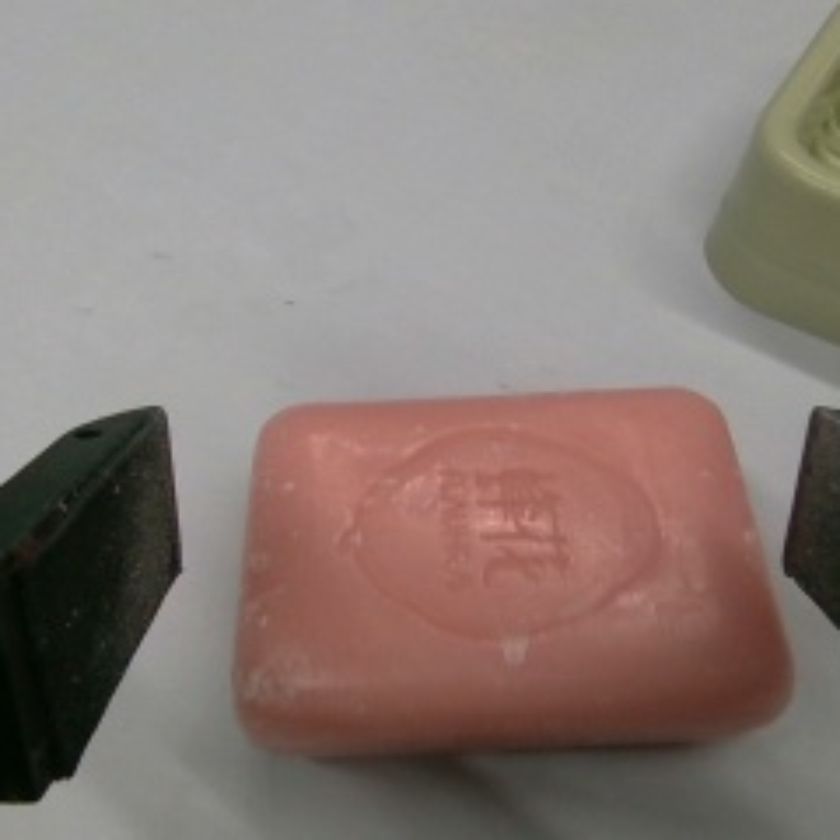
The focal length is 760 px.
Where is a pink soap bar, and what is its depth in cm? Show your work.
Position in the image: (505, 596)
Edges: (241, 583), (762, 561)
Size in the image = √((762 - 241)² + (583 - 561)²) = 521 px
True size ≈ 7.5 cm
Distance = focal length × true size / size in the image = 760 × 7.5 / 521 = 10.9 cm
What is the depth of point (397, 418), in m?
0.122
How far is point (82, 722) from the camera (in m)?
0.073
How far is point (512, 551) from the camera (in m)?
0.109
